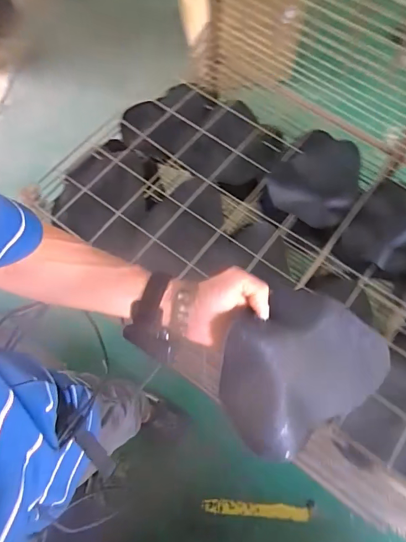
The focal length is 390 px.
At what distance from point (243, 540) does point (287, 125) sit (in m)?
1.327

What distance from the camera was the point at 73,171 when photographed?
36.89 inches

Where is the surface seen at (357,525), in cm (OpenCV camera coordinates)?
(49.6, 81.7, 119.9)

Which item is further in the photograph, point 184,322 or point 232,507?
point 232,507

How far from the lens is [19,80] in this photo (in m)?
2.298

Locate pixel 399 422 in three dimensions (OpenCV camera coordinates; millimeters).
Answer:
(342, 264, 653)

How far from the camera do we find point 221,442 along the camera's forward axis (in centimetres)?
139.3

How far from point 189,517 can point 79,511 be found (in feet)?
1.201

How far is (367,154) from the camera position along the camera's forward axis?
1.057 metres

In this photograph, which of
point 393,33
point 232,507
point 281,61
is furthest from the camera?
point 232,507

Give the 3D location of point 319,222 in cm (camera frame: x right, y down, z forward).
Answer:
(26.3, -10.8, 86.5)

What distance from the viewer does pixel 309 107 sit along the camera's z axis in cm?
109.3

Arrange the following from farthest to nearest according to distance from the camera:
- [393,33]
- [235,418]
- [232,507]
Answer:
[232,507] → [393,33] → [235,418]

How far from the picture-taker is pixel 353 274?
2.684ft

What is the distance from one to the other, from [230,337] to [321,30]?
811 mm

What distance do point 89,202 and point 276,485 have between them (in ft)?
3.628

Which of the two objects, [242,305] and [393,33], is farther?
[393,33]

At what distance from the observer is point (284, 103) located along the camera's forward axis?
3.725ft

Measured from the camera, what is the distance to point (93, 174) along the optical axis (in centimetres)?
92.8

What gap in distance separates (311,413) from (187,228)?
508 mm

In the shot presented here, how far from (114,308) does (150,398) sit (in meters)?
1.012

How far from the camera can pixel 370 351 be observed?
19.25 inches

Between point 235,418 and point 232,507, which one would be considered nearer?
point 235,418
